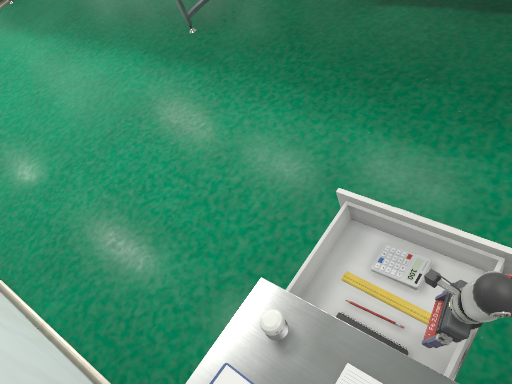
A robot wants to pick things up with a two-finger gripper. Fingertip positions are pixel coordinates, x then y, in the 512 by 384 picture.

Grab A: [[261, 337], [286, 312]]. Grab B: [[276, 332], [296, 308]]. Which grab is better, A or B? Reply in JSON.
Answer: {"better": "A", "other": "finger_hits_object"}

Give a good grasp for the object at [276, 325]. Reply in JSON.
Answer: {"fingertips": [[261, 335], [287, 315]]}

